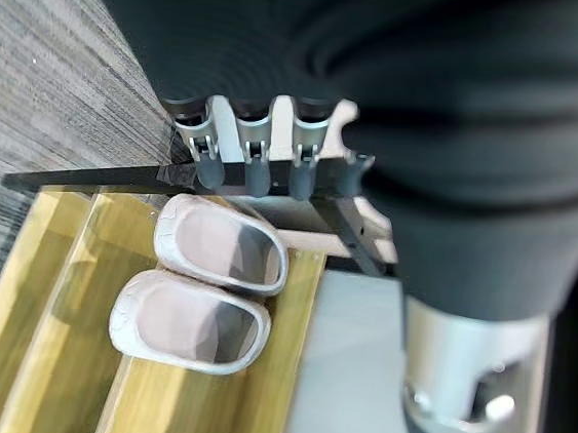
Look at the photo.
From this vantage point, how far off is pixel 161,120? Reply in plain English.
74.0 cm.
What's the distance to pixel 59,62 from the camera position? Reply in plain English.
Somewhere near 57.4 cm.
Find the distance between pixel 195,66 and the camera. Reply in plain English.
Roughly 7.3 cm from the viewpoint.
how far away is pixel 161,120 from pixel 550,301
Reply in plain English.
Around 78.9 cm, point to point.
